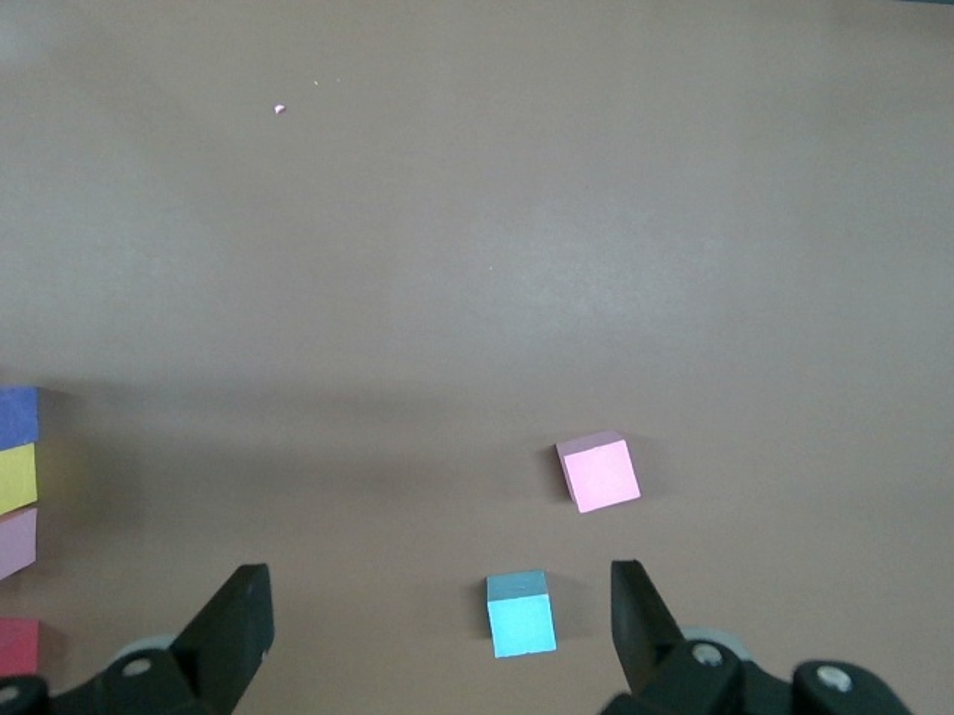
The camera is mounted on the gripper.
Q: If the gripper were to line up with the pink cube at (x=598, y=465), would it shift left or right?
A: Right.
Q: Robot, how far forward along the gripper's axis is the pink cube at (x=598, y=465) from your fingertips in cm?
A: 38.6 cm.
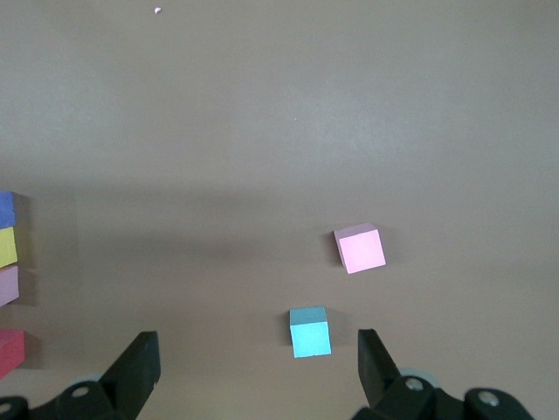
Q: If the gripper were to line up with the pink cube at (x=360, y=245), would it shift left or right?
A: Right.
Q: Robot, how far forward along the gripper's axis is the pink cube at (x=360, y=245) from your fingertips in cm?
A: 36.0 cm.
